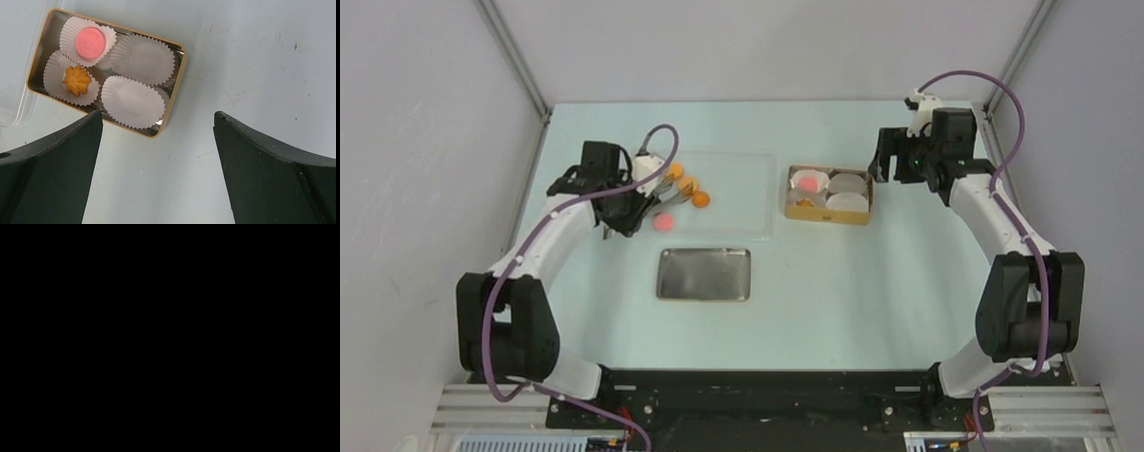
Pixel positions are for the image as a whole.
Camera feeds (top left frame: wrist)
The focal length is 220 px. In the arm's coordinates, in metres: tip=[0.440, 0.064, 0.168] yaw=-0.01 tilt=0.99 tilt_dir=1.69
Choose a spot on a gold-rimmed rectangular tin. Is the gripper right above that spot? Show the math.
Gold-rimmed rectangular tin: at (174, 85)
Spot straight below the gripper: (180, 112)
Offset right in the image ≈ -0.003 m
Offset up in the image ≈ 0.033 m
Image right, in the arm's axes = (cos(yaw), sin(yaw)) = (cos(-0.01), sin(-0.01)) = (1.000, -0.010)
Image up, in the arm's axes = (-sin(yaw), cos(yaw)) = (0.010, 1.000)
Move = offset right × image right + offset up × image up = -0.003 × (1.000, -0.010) + 0.033 × (0.010, 1.000) = (-0.003, 0.033) m
Target = tip + move = (0.440, 0.064) + (-0.003, 0.033) = (0.437, 0.097) m
Length of the move = √((-0.003)² + 0.033²) = 0.033 m
Lined up (within 0.02 m)? 0.033 ≥ 0.02, so no
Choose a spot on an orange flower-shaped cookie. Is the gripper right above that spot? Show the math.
Orange flower-shaped cookie: at (77, 81)
Spot straight below the gripper: (180, 112)
Offset right in the image ≈ -0.141 m
Offset up in the image ≈ 0.045 m
Image right, in the arm's axes = (cos(yaw), sin(yaw)) = (cos(-0.01), sin(-0.01)) = (1.000, -0.010)
Image up, in the arm's axes = (-sin(yaw), cos(yaw)) = (0.010, 1.000)
Move = offset right × image right + offset up × image up = -0.141 × (1.000, -0.010) + 0.045 × (0.010, 1.000) = (-0.141, 0.046) m
Target = tip + move = (0.440, 0.064) + (-0.141, 0.046) = (0.299, 0.110) m
Length of the move = √((-0.141)² + 0.046²) = 0.148 m
Lined up (within 0.02 m)? 0.148 ≥ 0.02, so no
